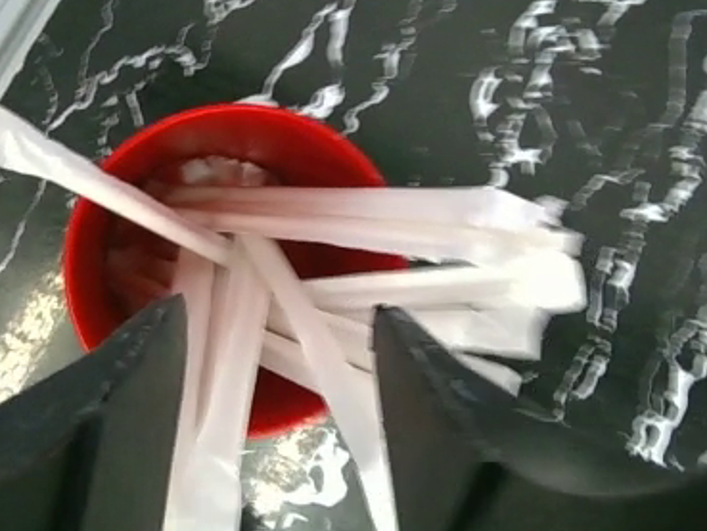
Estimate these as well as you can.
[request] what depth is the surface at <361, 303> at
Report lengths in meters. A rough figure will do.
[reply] Approximately 0.24 m.
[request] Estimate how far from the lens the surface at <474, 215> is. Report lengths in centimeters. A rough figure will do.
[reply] Approximately 20 cm.
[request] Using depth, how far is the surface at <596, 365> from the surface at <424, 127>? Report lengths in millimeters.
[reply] Approximately 163 mm.
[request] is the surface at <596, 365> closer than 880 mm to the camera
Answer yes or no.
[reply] Yes.
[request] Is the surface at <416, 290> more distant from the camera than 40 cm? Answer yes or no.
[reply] No.
